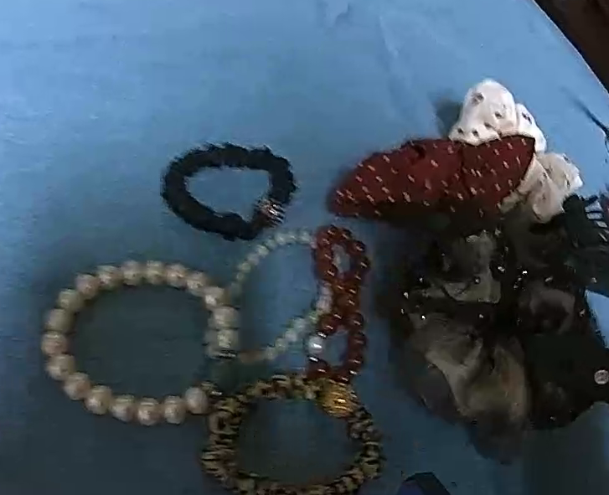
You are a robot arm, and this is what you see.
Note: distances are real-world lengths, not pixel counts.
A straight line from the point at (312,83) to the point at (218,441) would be 21.1cm long.
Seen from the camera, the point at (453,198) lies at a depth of 20.8cm.
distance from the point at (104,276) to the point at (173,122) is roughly 9.6cm
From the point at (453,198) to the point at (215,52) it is 16.3cm.
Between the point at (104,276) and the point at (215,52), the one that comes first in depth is the point at (104,276).
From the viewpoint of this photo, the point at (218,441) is 16.3cm away.
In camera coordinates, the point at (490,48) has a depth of 41.5cm.
